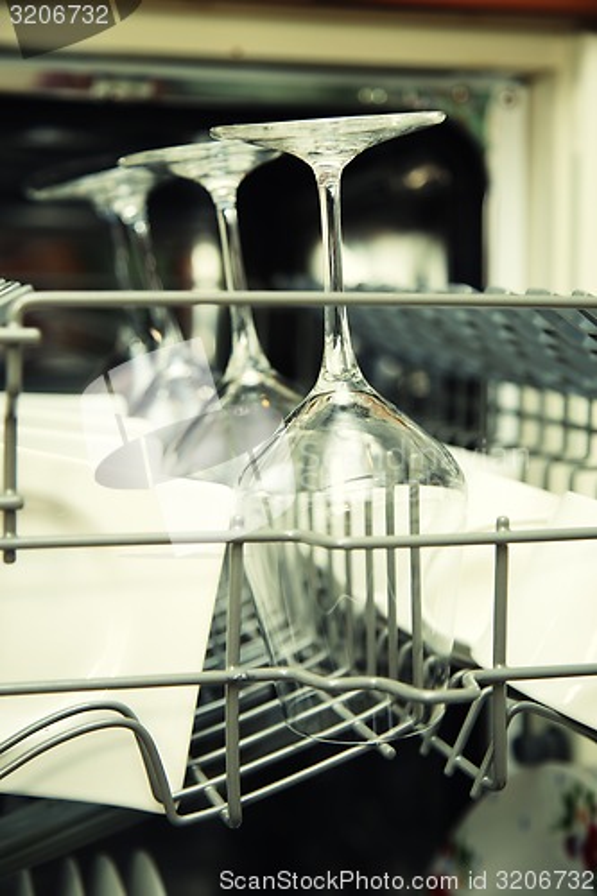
How long is the glass stem at [334, 282] physically in mm?
Answer: 75 mm.
longest dimension the wine glass at [352, 499]
Give it in mm.
Answer: 215 mm.
Would a ruler show the wine glass at [352, 499] as wider than 30 mm?
Answer: Yes.
